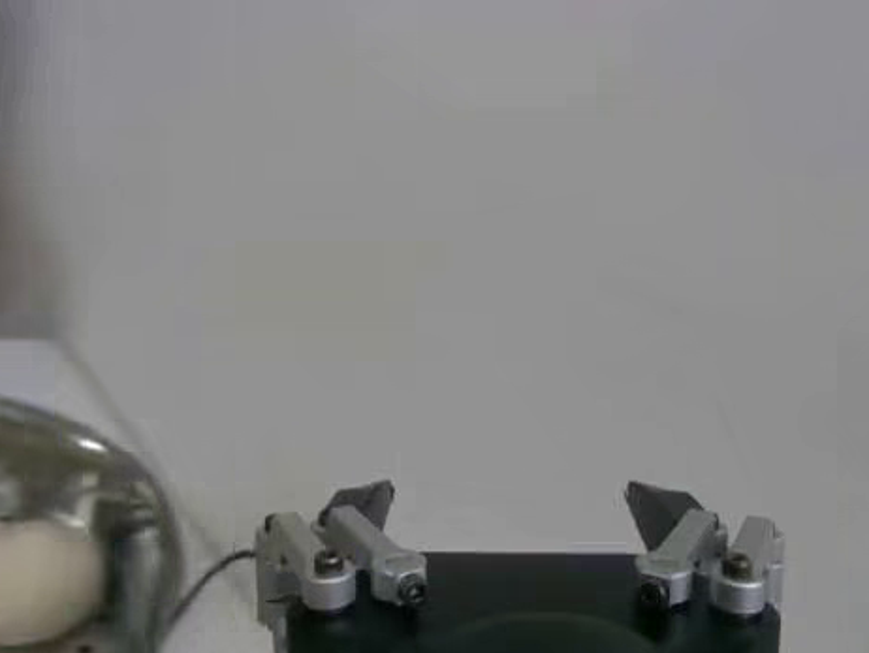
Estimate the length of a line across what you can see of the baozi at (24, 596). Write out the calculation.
Physical size ~ 6.8 cm
Edges: (24, 522), (24, 644)
Size in pixels = 644 - 522 = 122 px
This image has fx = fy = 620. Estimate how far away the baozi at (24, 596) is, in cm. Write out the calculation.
Depth = focal length * physical size / size in pixels = 620 * 6.8 / 122 = 34.6 cm
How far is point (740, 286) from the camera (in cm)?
34.6
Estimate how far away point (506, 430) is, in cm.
44.0
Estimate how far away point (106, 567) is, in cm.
38.1
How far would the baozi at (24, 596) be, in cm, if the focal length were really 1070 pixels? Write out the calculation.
Depth = focal length * physical size / size in pixels = 1070 * 6.8 / 122 = 59.6 cm
